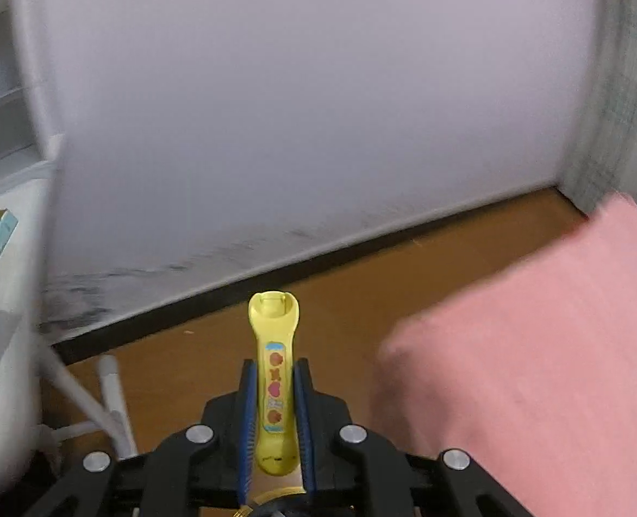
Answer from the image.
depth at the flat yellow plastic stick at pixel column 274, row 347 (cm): 11.3
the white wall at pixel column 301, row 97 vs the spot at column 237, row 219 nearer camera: white wall at pixel column 301, row 97
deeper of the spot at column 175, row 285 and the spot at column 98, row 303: spot at column 175, row 285
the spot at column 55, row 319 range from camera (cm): 66.4
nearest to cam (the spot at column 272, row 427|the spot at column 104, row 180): spot at column 272, row 427
